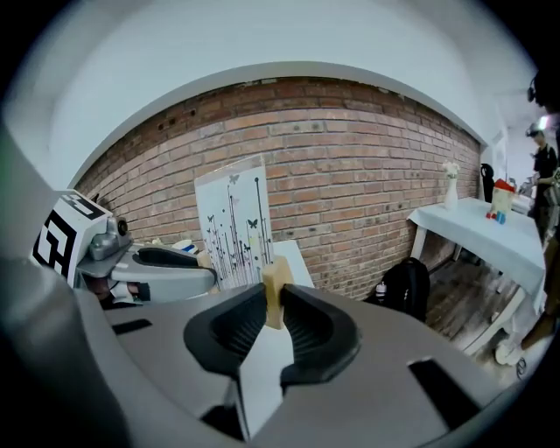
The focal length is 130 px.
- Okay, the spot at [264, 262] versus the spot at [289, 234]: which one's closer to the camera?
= spot at [264, 262]
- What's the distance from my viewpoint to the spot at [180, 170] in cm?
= 50.7
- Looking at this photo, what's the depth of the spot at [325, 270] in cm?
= 69.9
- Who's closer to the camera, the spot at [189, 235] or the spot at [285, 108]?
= spot at [285, 108]
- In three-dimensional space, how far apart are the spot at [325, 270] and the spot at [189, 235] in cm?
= 76.0
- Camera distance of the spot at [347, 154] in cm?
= 51.9
